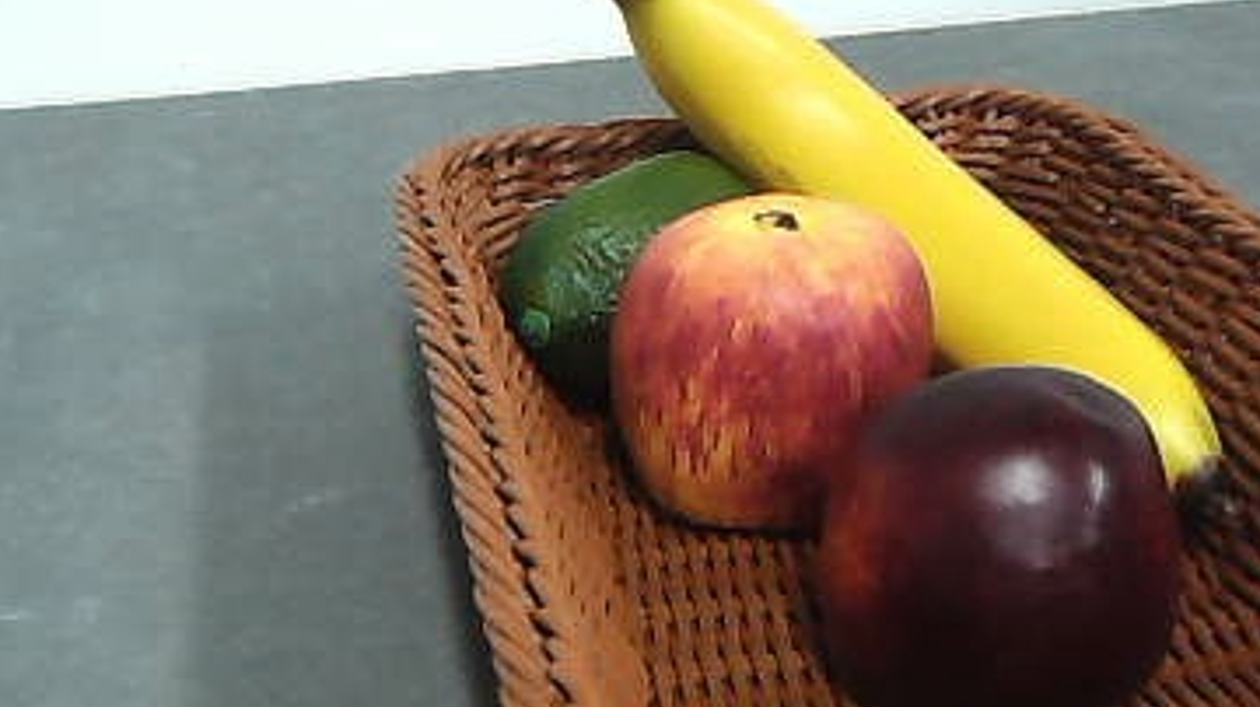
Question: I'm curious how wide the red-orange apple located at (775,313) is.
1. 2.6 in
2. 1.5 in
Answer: 1.

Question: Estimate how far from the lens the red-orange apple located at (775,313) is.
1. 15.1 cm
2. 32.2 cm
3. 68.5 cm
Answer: 2.

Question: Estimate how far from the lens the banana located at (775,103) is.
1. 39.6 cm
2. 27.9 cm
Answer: 1.

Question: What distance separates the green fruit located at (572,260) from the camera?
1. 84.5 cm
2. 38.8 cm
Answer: 2.

